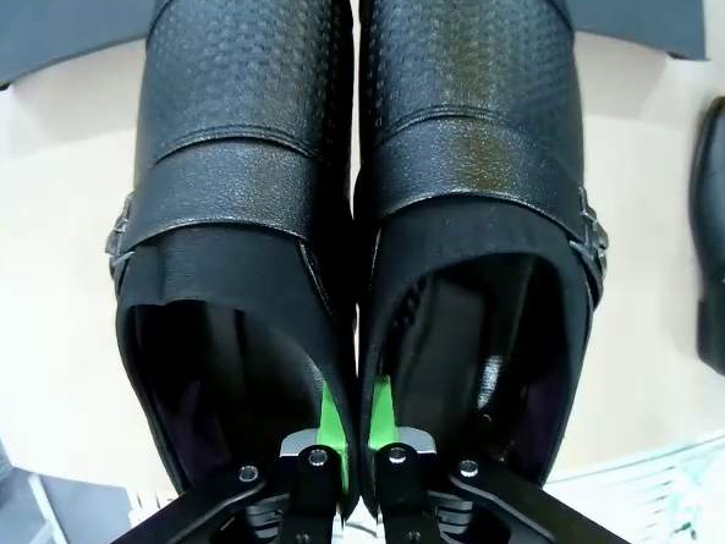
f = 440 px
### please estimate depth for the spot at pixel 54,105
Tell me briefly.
Estimated at 34.5cm.

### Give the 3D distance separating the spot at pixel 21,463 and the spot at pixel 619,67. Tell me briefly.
About 79.3cm apart.

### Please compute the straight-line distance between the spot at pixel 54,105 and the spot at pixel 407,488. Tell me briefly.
approx 45.7cm

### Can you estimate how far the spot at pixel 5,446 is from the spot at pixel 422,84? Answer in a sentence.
It comes to 53.0cm.

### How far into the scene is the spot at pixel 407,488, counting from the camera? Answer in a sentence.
I'd say 10.1cm.

